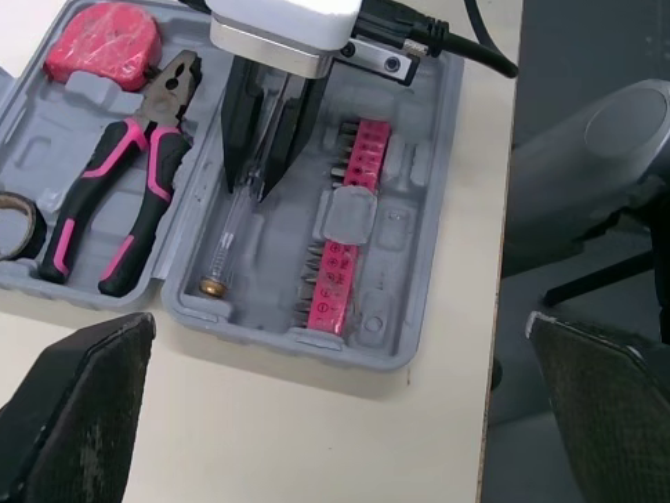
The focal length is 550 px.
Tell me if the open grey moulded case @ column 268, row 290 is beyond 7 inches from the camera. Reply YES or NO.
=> YES
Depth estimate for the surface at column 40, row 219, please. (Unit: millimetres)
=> 271 millimetres
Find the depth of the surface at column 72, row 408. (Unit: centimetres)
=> 6.3 centimetres
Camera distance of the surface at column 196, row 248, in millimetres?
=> 260 millimetres
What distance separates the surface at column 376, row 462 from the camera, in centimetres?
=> 23.4 centimetres
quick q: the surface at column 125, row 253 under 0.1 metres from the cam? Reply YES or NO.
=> NO
